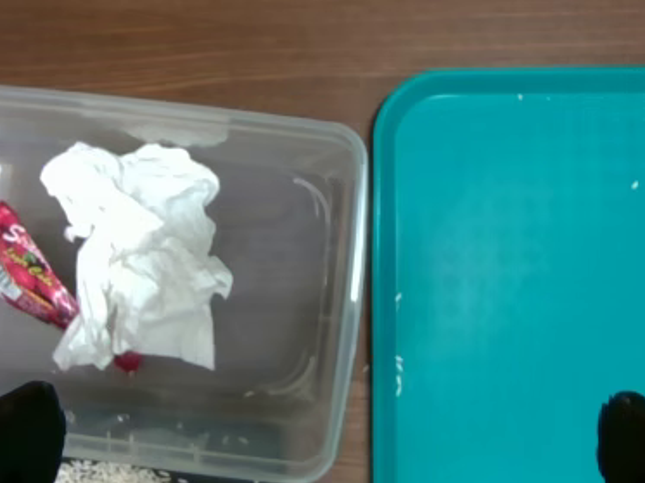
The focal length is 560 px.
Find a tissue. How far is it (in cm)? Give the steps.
Location: (134, 196)
Edges: (130, 154), (145, 354)
Span in pixels = sqrt((145 - 130)**2 + (354 - 154)**2) = 201 px
Actual span ~ 12.7 cm
Depth = focal length * actual span / span in pixels = 560 * 12.7 / 201 = 35.4 cm
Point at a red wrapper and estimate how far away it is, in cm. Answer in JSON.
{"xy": [11, 272], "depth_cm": 35.3}
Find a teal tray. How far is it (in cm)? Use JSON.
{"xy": [606, 203], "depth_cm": 38.4}
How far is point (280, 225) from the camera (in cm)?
38.9
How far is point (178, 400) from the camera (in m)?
0.380
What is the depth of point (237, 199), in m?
0.390
